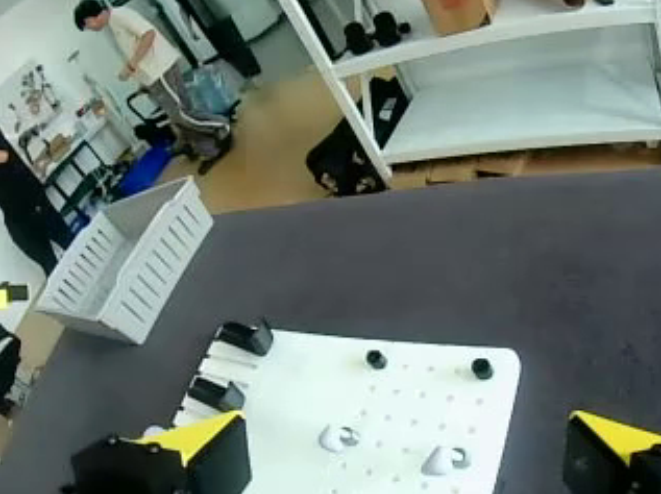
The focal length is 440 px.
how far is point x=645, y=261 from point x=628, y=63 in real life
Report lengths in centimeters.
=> about 162.0 centimeters
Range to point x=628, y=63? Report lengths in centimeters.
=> about 134.7 centimeters
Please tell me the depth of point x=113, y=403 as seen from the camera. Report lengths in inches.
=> about 18.7 inches
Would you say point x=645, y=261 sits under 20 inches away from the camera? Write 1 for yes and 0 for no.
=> 1
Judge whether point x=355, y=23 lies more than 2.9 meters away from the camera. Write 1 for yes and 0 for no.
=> 0
